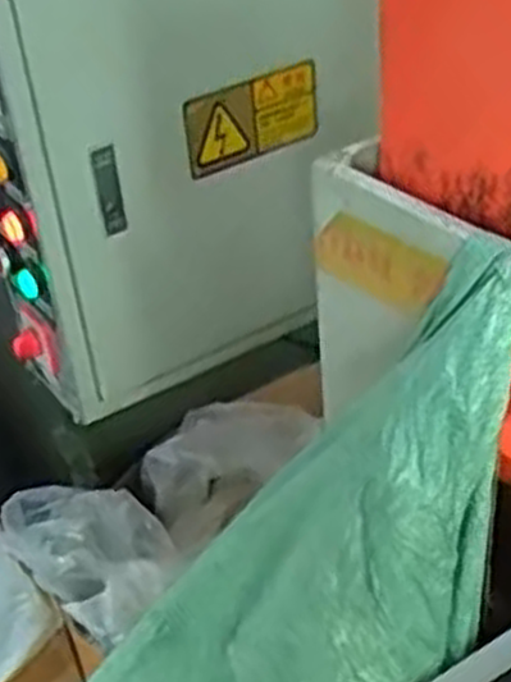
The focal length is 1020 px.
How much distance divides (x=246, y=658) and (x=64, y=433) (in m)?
0.719

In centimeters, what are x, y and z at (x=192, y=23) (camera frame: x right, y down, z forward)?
(-5.5, -27.8, 94.5)

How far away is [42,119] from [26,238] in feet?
0.411

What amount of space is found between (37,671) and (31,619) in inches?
2.37

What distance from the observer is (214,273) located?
3.595 ft

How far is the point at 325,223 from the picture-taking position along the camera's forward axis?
0.673 m

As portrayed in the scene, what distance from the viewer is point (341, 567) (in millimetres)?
572

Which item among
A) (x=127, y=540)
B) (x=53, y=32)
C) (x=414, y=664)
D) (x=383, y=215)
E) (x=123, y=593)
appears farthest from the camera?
(x=127, y=540)

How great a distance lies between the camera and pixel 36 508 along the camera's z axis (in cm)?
126.8

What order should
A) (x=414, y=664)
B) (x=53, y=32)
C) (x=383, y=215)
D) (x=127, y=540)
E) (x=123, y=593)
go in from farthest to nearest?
(x=127, y=540) > (x=123, y=593) > (x=53, y=32) > (x=383, y=215) > (x=414, y=664)

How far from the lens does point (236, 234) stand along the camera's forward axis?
1088 millimetres

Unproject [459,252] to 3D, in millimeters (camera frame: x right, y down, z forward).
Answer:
(112, -48, 569)

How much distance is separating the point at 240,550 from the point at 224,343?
0.501 metres

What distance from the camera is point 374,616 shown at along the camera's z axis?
0.556m

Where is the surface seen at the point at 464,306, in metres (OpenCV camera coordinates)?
(0.112, -0.018, 0.553)

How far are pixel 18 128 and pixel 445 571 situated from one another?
22.27 inches

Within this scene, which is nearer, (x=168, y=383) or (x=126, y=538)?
(x=168, y=383)

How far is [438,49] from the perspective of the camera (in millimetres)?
576

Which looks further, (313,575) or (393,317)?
(393,317)

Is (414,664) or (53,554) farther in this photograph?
(53,554)

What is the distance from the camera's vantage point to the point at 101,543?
4.100 feet

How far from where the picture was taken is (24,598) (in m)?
1.175

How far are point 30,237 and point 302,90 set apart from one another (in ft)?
1.019
